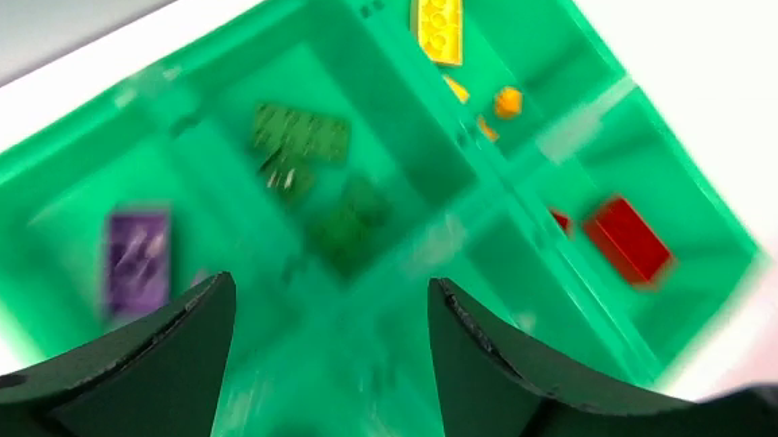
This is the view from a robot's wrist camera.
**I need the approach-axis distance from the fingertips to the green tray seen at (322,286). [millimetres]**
62mm.

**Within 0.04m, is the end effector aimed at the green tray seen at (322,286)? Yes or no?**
No.

